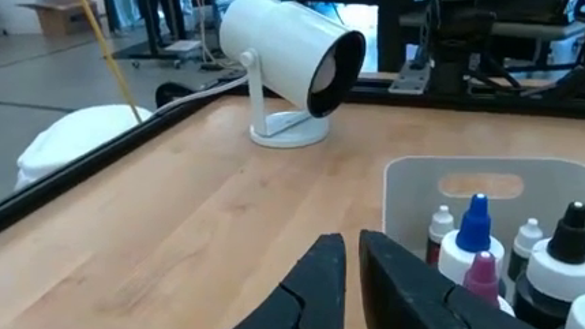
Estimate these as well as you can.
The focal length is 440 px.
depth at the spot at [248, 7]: 52.9 cm.
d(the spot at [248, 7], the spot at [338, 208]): 27.0 cm.
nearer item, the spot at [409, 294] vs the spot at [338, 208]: The spot at [409, 294].
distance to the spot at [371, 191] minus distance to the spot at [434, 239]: 13.4 cm.
